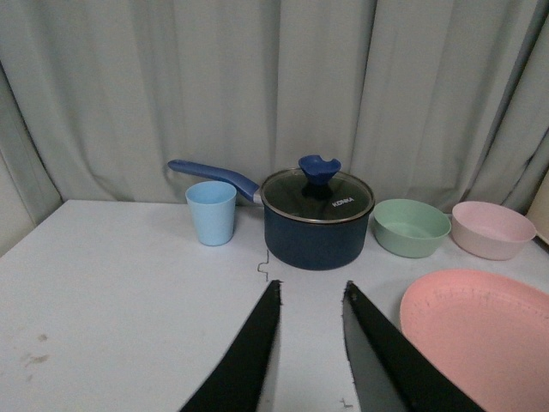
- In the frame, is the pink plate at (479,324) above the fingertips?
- No.
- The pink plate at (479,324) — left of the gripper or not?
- no
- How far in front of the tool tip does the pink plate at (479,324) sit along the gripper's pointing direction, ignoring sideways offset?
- In the gripper's forward direction, the gap from the tips to the pink plate at (479,324) measures 21.0 cm.
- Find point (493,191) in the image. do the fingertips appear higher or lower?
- The fingertips are lower in the image.
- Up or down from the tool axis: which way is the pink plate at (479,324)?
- To aim directly at the pink plate at (479,324), the end effector must shift, in its own frame, down.
